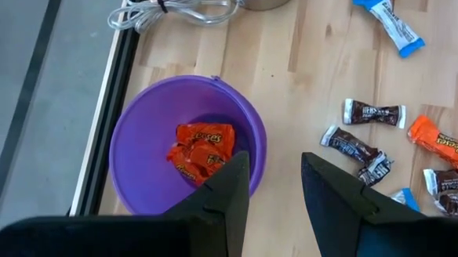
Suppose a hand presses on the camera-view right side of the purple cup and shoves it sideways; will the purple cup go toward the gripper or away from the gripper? away from the gripper
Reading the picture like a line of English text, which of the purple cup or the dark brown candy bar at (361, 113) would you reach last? the dark brown candy bar
